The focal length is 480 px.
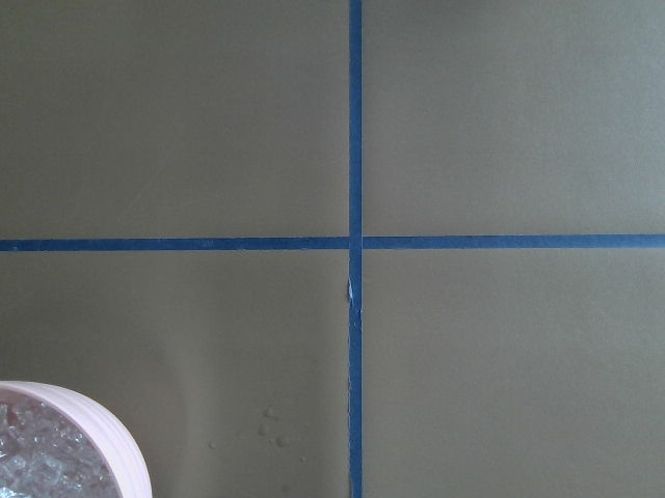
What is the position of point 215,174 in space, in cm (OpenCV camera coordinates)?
(-9.8, -6.0, 39.7)

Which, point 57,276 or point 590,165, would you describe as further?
point 57,276

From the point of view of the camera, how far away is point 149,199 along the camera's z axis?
0.400 meters

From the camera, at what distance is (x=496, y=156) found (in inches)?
14.88

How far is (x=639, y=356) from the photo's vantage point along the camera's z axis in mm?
360

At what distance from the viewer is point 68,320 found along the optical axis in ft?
1.311

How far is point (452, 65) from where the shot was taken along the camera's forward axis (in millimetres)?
385

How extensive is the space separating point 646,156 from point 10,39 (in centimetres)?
54.1

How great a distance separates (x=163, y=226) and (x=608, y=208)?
35.3 cm

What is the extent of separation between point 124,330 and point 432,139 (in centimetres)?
29.5

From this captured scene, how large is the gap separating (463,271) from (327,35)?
222mm

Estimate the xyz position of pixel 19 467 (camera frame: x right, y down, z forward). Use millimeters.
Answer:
(-231, 162, 350)

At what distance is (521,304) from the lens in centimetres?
36.9

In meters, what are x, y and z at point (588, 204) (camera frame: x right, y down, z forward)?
(0.196, -0.033, 0.370)

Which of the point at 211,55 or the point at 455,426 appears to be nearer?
the point at 455,426

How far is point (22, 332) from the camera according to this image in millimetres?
402

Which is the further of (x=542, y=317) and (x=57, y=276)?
(x=57, y=276)

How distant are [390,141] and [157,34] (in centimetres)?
22.0

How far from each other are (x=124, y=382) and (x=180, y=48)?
0.928 feet

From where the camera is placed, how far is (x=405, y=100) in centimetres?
38.7

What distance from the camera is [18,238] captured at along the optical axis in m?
0.408
